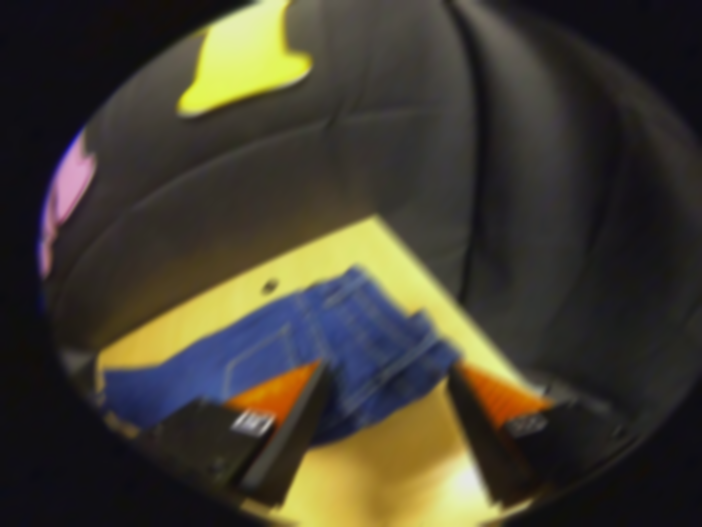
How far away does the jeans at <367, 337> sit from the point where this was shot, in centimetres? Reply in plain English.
It's roughly 20.4 cm from the lens.

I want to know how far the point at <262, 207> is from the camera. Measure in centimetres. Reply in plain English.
27.8 cm from the camera.

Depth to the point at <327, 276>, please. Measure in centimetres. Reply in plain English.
Around 31.9 cm.

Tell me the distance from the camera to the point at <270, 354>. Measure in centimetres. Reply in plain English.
The camera is 22.1 cm from the point at <270, 354>.

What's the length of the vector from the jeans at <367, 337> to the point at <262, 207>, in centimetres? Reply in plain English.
Just about 21.6 cm.

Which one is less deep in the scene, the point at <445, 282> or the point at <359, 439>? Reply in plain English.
The point at <359, 439> is closer to the camera.

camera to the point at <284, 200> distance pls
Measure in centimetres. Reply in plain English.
The point at <284, 200> sits about 28.5 cm away.

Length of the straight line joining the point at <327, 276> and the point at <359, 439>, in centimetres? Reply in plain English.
Roughly 23.1 cm.

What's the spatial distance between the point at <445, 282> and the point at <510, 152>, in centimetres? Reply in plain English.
That's roughly 40.6 cm.

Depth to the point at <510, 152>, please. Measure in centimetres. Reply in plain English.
The camera is 32.4 cm from the point at <510, 152>.

